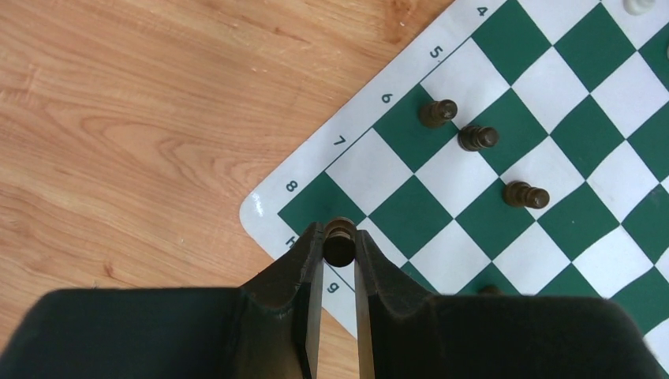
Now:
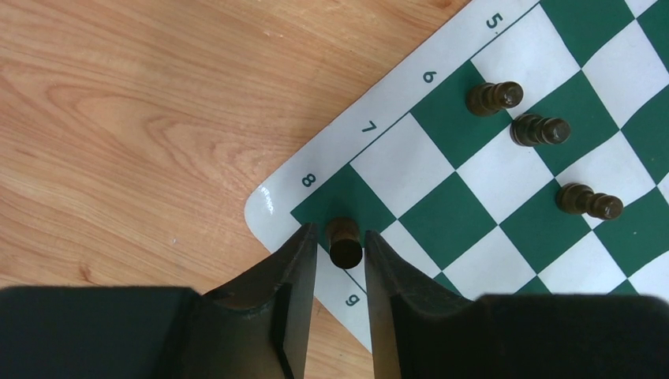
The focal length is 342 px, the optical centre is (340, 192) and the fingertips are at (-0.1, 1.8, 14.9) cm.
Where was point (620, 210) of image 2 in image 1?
[547, 200]
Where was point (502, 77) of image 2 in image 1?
[446, 96]
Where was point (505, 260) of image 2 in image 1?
[463, 250]
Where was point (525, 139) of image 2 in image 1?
[468, 145]
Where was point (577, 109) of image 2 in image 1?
[511, 119]
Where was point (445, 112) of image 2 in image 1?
[401, 126]
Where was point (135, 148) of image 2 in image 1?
[150, 165]
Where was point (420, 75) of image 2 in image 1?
[379, 97]
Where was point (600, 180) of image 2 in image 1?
[538, 177]
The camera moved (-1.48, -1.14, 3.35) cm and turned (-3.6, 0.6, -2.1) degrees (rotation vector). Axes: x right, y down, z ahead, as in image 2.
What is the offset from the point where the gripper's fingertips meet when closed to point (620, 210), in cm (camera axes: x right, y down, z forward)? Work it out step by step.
In image 1: (547, 200)
Lens distortion: small
Corrected for the turn = (547, 200) rotated by (3.6, -0.6, 2.1) degrees = (542, 186)
Shift in x = 542 − 620 = -78 px
Pixels from centre = 542 − 340 = 202 px
Depth = (focal length × move right − pixels from centre × move ahead) / shift = (342 × (-1.48) − 202 × 3.35) / (-78) = (-506.16 − 676.7) / (-78) = -1182.86 / (-78) = 15.2 cm
Right of the camera ≈ 12.7 cm
Down from the camera ≈ 0.8 cm
From the fingertips = (right, down, depth) − fingertips = (12.7, 0.8, 15.2) − (-0.1, 1.8, 14.9) = (12.8, -1.0, 0.3) cm
Between the fingers? no
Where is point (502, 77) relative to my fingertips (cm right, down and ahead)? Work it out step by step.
In image 1: (446, 96)
Lens distortion: small
Corrected for the turn = (446, 96) rotated by (3.6, -0.6, 2.1) degrees = (448, 77)
Shift in x = 448 − 502 = -54 px
Pixels from centre = 448 − 340 = 108 px
Depth = (focal length × move right − pixels from centre × move ahead) / shift = (342 × (-1.48) − 108 × 3.35) / (-54) = (-506.16 − 361.8) / (-54) = -867.96 / (-54) = 16.1 cm
Right of the camera = (x − centre x) × depth / focal length = (502 − 340) × 16.1 / 342 = 7.6 cm
Down from the camera = (y − centre y) × depth / focal length = (77 − 192) × 16.1 / 342 = -5.4 cm
From the fingertips = (right, down, depth) − fingertips = (7.6, -5.4, 16.1) − (-0.1, 1.8, 14.9) = (7.7, -7.2, 1.2) cm
Between the fingers? no
